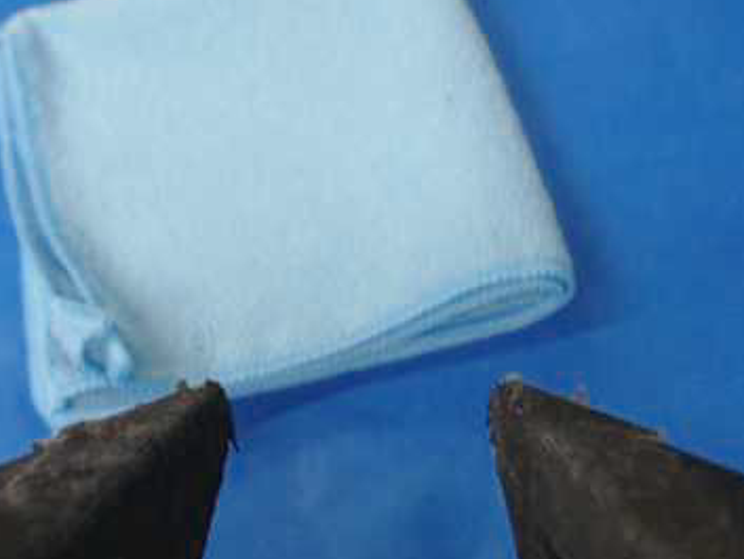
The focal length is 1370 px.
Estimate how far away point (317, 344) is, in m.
0.354
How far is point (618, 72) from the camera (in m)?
0.401
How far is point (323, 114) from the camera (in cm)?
39.8
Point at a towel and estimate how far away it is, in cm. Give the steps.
Location: (272, 180)
Endpoints: (18, 231), (510, 105)
Span in pixels = sqrt((510 - 18)^2 + (231 - 105)^2) = 508 px
Real span: about 14.2 cm
Depth = focal length * real span / span in pixels = 1370 * 14.2 / 508 = 38.3 cm
